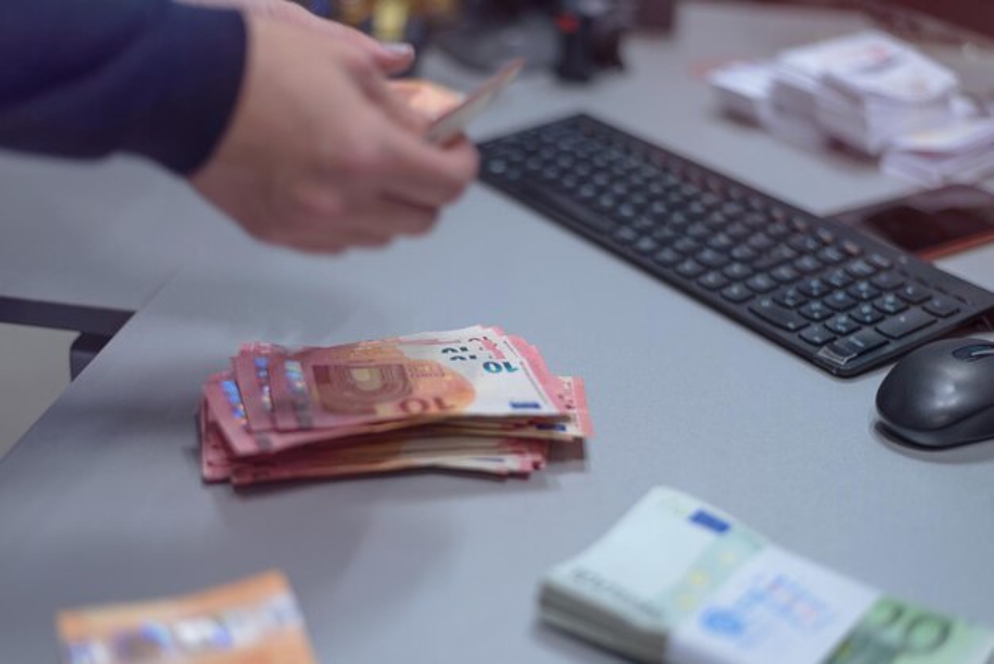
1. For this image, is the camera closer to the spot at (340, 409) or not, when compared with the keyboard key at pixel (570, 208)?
yes
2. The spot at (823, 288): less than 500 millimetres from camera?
no
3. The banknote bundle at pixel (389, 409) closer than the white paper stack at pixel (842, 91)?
yes
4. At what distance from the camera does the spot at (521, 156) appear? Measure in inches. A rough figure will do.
48 inches
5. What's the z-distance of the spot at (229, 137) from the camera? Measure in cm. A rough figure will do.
82 centimetres
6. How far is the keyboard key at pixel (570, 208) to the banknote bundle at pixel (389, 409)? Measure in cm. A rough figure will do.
29 centimetres
